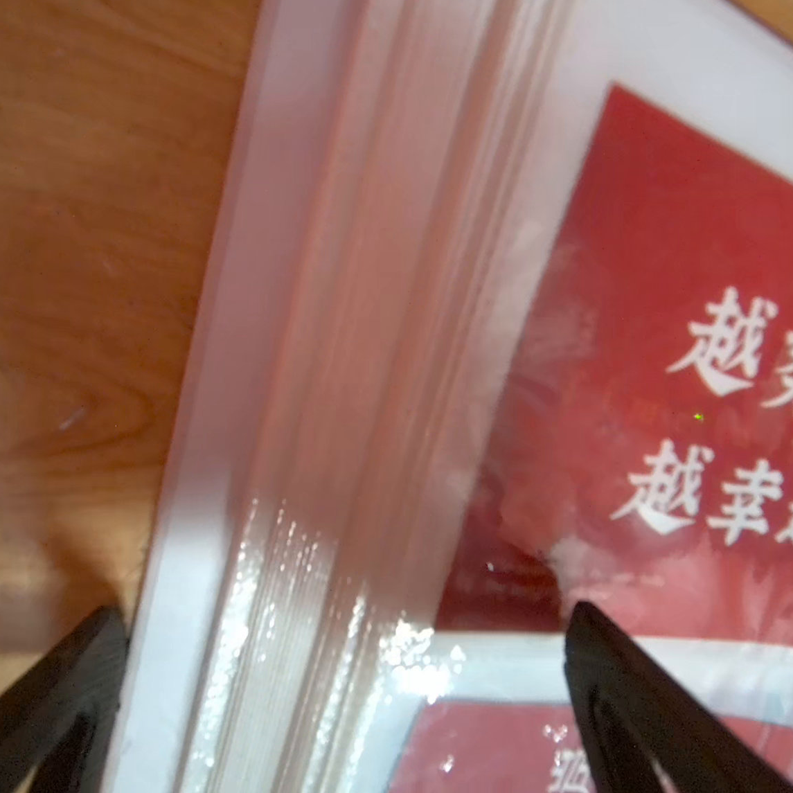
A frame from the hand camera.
| vertical error from the gripper axis to the red card seen at (740,465), wrist view (centimetres; count down as positive) | -2 |
| the red card seen at (740,465) left-right relation to gripper | right |
| jaw tips to the red card seen at (740,465) forward along the approach axis (centimetres) | 2 |
